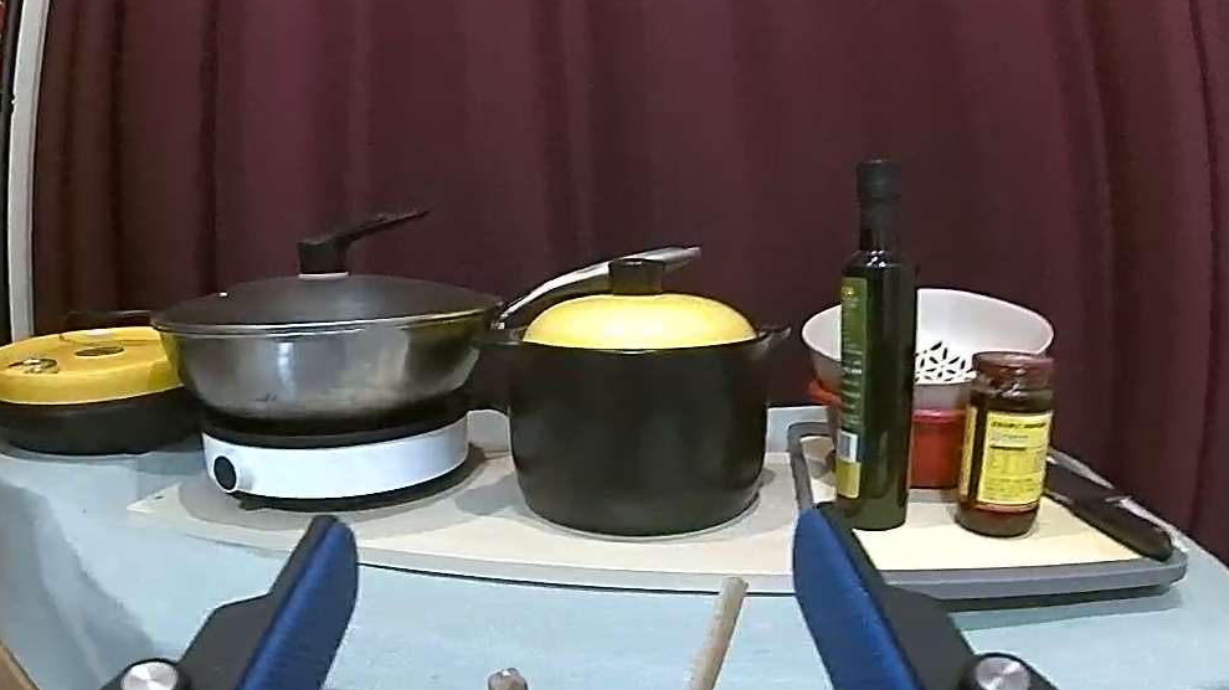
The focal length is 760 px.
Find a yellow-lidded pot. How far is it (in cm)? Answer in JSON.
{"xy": [639, 415], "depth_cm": 55.1}
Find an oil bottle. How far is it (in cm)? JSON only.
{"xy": [878, 353], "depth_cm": 50.5}
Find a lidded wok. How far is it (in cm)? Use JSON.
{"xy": [329, 353], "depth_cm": 56.2}
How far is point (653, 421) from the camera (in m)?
0.551
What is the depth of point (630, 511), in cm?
56.4
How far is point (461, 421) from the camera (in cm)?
68.3
